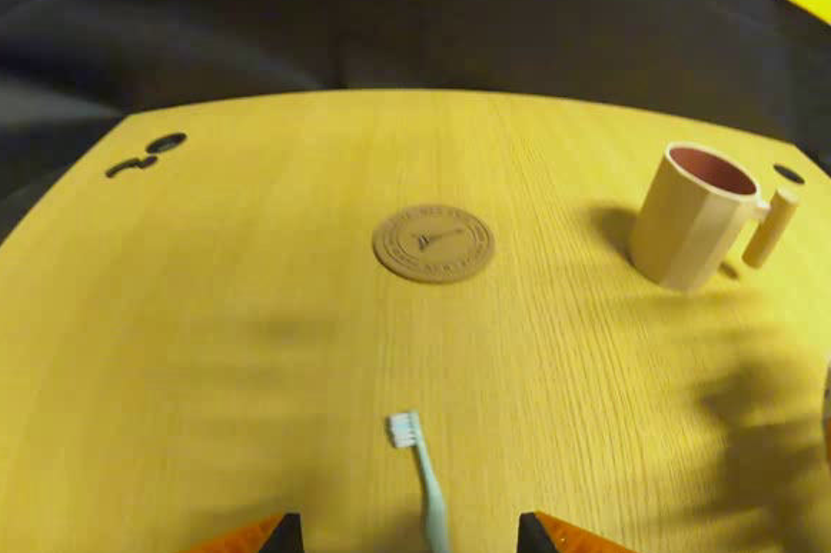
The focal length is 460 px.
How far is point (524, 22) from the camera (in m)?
0.435
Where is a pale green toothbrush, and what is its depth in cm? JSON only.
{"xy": [441, 546], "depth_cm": 21.0}
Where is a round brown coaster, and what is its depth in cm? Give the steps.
Position in the image: (434, 243)
Edge pixels: (372, 244), (495, 244)
Span in the image = 495 - 372 = 123 px
Real span ~ 10.1 cm
Depth = focal length * real span / span in the image = 460 * 10.1 / 123 = 37.8 cm
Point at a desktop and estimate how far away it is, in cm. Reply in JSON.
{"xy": [148, 367], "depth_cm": 28.6}
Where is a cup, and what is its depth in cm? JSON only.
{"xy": [698, 213], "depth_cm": 27.8}
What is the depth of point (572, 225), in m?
0.392
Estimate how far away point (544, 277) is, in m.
0.348
